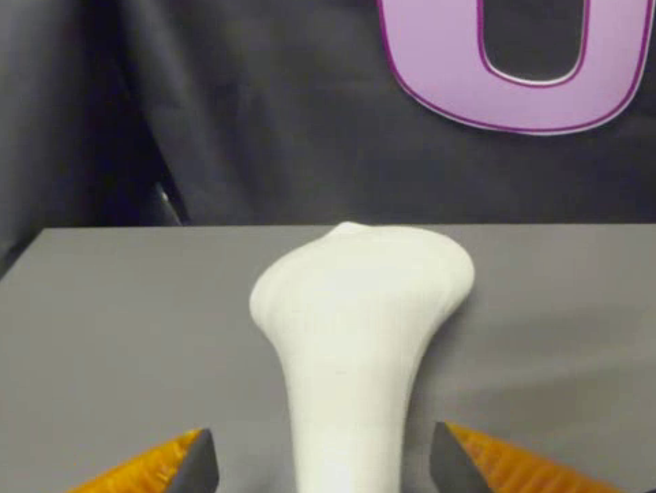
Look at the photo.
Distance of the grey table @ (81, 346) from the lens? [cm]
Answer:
24.6
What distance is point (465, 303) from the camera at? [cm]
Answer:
23.4
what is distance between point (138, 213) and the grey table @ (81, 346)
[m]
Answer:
0.300
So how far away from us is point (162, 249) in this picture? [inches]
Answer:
12.3
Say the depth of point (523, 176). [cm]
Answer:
49.4
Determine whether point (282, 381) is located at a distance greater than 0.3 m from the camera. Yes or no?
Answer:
no
